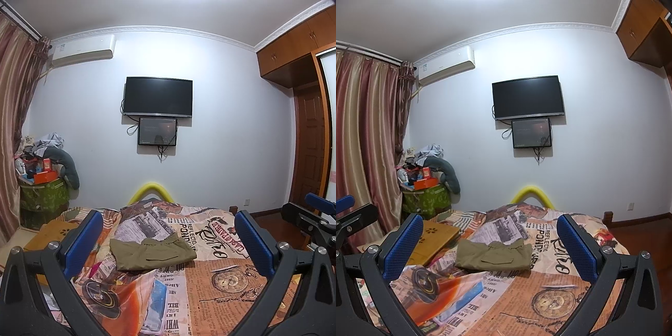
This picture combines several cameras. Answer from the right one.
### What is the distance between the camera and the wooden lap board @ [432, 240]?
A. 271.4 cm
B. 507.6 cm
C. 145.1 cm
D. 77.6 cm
D

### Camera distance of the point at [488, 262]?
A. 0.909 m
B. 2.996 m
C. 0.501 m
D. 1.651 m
C

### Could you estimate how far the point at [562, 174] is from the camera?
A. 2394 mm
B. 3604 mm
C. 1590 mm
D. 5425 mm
C

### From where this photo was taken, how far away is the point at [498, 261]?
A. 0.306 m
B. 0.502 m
B

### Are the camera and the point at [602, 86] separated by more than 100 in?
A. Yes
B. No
B

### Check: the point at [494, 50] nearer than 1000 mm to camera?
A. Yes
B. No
B

